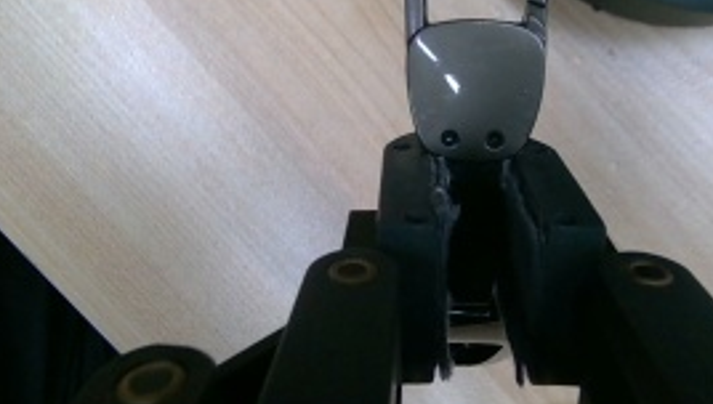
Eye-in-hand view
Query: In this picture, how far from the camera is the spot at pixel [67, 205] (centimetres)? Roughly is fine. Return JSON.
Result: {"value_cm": 21}
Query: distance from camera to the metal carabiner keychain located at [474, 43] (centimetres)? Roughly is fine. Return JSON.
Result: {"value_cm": 8}
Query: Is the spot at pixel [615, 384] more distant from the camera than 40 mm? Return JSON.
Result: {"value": true}
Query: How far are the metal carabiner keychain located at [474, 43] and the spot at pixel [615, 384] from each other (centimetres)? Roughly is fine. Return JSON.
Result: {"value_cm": 5}
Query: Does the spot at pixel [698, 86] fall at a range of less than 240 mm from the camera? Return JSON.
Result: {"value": true}
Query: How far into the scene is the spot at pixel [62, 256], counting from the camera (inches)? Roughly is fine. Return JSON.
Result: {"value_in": 8}
